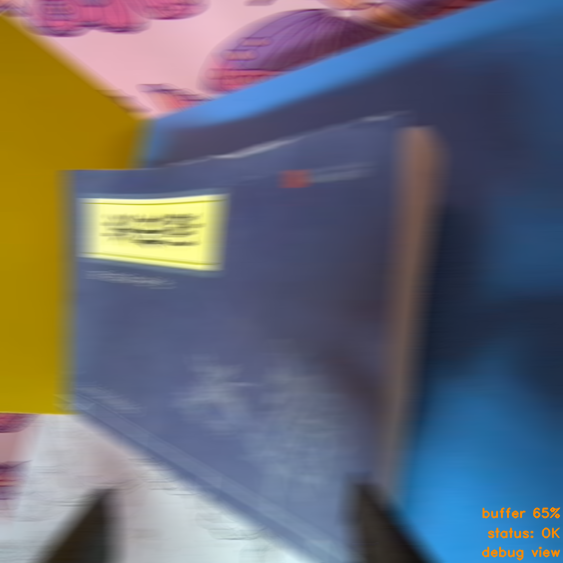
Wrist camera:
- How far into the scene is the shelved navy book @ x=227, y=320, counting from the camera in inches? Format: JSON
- {"answer_in": 6.5}
